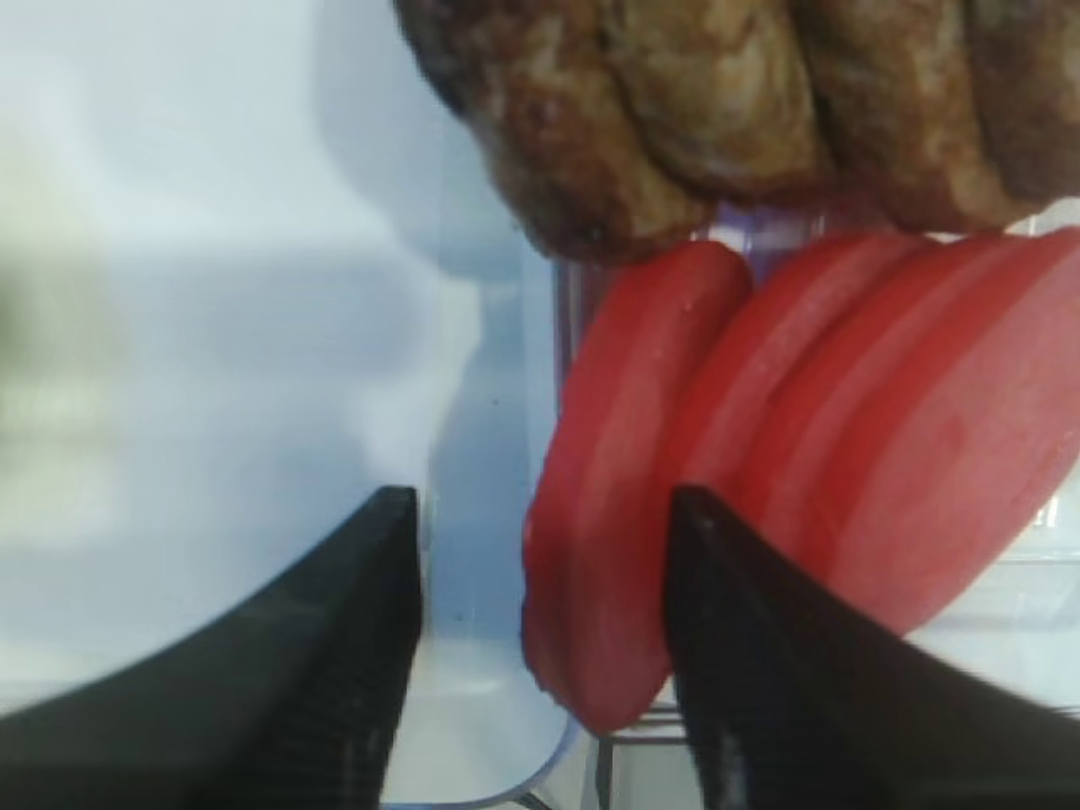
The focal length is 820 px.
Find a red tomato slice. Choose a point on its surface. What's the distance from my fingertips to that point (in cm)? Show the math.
Where the fingertips would meet: pixel (541, 549), depth ≈ 12.2 cm
Red tomato slice: pixel (594, 637), depth ≈ 11.9 cm
Ahead = object depth - fingertip depth = 11.9 - 12.2 = -0.3 cm
Right of the fingertips ≈ 0.8 cm
Down from the fingertips ≈ 1.2 cm
Straight-line distance = √(ahead² + right² + down²) = √((-0.3)² + 0.8² + 1.2²) = 1.5 cm
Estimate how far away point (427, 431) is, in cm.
17.9
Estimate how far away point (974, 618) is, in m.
0.193
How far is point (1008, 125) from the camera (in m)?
0.109
